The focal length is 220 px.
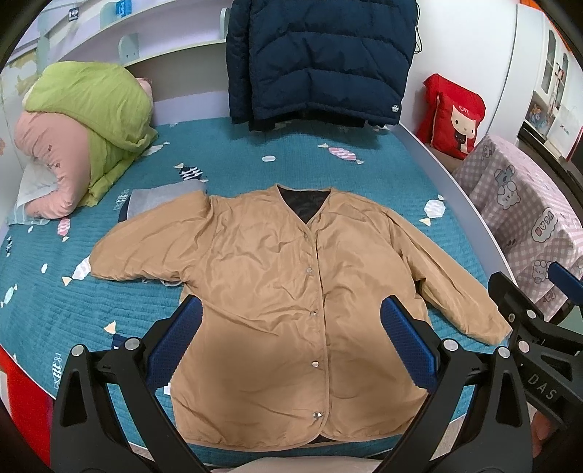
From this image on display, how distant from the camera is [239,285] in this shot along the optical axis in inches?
14.64

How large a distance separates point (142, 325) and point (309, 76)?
0.791 meters

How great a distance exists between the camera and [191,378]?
0.274 meters

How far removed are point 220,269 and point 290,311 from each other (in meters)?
0.143

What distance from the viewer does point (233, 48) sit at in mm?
456

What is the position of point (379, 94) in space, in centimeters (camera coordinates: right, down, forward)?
(26.7, -42.7, 54.5)

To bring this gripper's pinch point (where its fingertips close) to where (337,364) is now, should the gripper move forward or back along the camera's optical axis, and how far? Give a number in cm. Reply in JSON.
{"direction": "forward", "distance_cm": 17.1}

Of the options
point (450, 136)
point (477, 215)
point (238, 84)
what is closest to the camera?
point (477, 215)

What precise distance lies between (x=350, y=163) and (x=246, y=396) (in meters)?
0.693

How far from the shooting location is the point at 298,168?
2.174 ft

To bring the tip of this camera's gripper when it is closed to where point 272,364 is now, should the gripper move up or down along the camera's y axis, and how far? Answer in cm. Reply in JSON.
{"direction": "down", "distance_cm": 16.8}

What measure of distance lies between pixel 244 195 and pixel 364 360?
0.438 meters

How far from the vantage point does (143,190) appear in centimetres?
51.5

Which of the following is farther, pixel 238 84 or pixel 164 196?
pixel 238 84

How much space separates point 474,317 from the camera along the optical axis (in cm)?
33.2

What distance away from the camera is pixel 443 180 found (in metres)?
0.599

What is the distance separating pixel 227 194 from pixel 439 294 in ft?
1.828

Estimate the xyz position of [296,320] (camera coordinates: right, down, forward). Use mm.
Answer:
(6, 144, 352)

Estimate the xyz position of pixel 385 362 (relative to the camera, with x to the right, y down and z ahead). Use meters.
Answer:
(0.151, 0.209, 0.295)

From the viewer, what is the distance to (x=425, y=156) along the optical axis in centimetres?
67.8

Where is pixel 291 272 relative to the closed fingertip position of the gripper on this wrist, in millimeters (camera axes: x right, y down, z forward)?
(-1, 36, 278)

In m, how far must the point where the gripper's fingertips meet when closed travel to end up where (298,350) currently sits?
0.243

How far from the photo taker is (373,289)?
36.8 cm

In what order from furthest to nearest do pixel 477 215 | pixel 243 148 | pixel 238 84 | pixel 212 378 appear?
pixel 243 148
pixel 238 84
pixel 477 215
pixel 212 378

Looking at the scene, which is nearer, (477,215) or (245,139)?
(477,215)

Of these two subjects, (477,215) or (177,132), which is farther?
(177,132)

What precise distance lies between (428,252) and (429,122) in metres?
0.887
